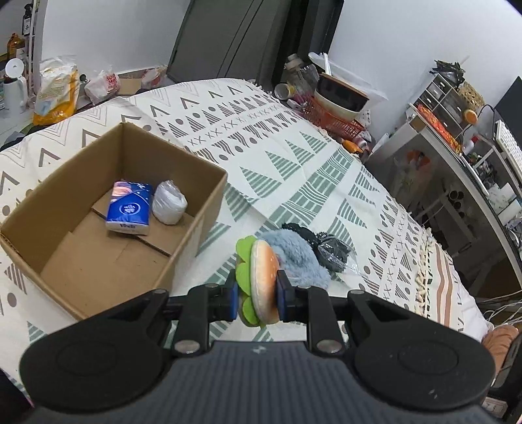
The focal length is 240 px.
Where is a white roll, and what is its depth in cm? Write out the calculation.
Position in the image: (170, 202)
Edge pixels: (155, 189), (180, 219)
Span in pixels = sqrt((180 - 155)^2 + (219 - 189)^2) = 39 px
Physical span: about 4.5 cm
Distance = focal length * physical span / span in pixels = 240 * 4.5 / 39 = 27.7 cm
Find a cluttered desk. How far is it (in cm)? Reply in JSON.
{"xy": [457, 143], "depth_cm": 59.8}
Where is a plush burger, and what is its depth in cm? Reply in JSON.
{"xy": [261, 280], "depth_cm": 12.4}
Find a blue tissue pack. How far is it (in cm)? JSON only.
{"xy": [129, 209], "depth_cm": 24.6}
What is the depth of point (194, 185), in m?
0.269
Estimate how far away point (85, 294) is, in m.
0.195
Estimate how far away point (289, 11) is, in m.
0.574
